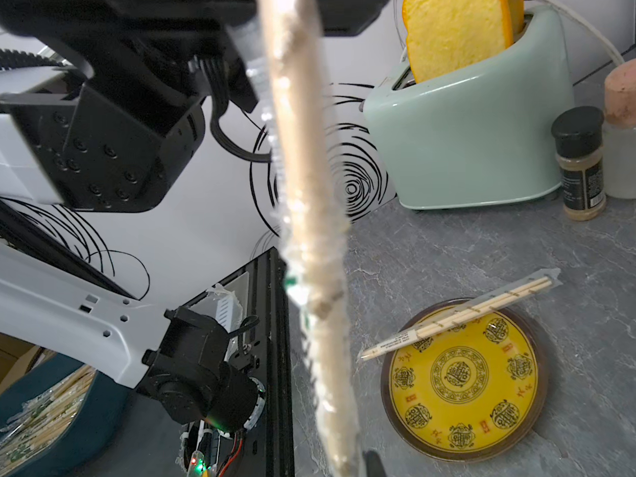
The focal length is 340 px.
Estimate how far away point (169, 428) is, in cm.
48.3
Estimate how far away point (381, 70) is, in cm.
53.1
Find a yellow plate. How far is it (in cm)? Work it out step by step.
Pixel: (464, 385)
Endpoints: (391, 422), (543, 364)
Apparent size = √((543 − 391)² + (422 − 364)²) = 163 px
Actual size ≈ 14.0 cm
Distance = focal length × actual size / apparent size = 340 × 14.0 / 163 = 29.2 cm
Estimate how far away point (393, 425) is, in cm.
31.1
